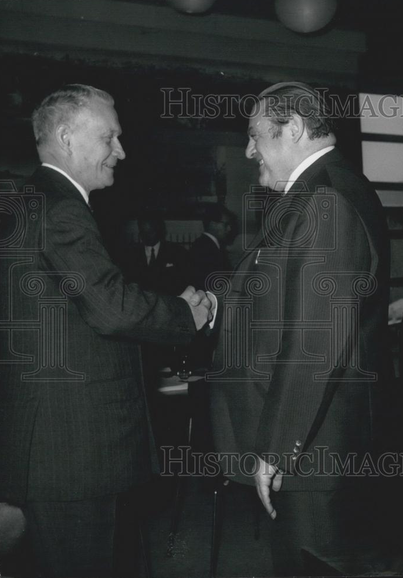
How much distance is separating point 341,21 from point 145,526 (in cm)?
268

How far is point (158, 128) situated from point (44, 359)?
4.79ft

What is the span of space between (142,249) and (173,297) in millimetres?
929

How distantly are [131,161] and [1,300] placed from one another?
117 centimetres

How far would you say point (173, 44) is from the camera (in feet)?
8.43

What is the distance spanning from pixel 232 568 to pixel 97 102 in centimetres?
208

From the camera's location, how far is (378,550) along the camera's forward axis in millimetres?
2098

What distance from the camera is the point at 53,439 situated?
1668 mm

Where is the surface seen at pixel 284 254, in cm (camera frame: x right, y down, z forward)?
(25, -10, 162)

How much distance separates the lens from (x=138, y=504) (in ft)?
8.63

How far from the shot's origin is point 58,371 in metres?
1.65

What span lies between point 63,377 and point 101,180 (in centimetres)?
69

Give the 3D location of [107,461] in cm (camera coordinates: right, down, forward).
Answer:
(-30, 54, 170)

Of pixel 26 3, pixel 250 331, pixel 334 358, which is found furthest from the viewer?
pixel 26 3

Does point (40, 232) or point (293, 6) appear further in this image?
point (293, 6)

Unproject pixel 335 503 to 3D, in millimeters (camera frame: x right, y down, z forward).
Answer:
(410, 655, 1648)

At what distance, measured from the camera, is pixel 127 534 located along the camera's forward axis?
8.18 feet

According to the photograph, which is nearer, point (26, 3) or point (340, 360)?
point (340, 360)

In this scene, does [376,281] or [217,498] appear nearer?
[376,281]

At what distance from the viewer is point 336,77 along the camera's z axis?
268cm

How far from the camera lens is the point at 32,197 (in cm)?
164

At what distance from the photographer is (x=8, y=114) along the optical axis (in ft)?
8.16

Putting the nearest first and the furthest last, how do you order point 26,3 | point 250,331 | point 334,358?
point 334,358
point 250,331
point 26,3
